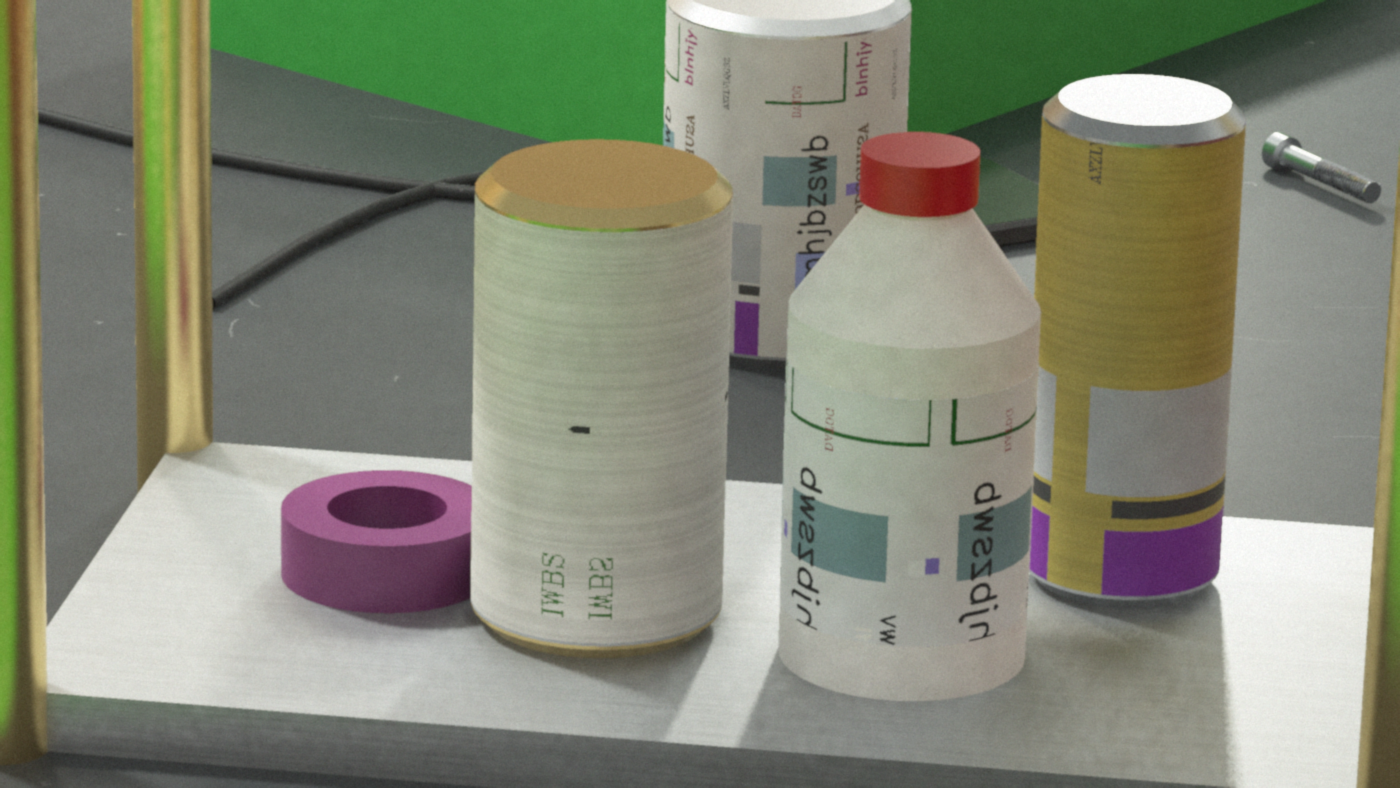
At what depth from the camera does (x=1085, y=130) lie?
147.7 centimetres

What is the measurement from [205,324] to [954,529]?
26.6cm

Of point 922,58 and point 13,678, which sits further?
point 922,58

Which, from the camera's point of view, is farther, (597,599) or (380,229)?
(380,229)

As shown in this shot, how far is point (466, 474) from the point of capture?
1601mm

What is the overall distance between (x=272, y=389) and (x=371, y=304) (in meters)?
0.084

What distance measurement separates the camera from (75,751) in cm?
145.2

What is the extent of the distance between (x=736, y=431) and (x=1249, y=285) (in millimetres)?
219

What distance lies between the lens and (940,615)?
144.8 centimetres

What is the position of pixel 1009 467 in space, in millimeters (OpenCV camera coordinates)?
(78, 19, 1446)

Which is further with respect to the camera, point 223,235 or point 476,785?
point 223,235

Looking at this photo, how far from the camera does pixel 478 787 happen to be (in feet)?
4.718

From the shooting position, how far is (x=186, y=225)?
1590mm

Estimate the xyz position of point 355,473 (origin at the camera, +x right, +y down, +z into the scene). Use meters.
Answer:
(-0.093, 0.021, 1.546)

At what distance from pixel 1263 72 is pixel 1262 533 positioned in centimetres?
50.2

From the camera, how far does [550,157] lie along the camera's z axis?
147.5cm

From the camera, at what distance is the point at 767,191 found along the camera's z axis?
1716 mm
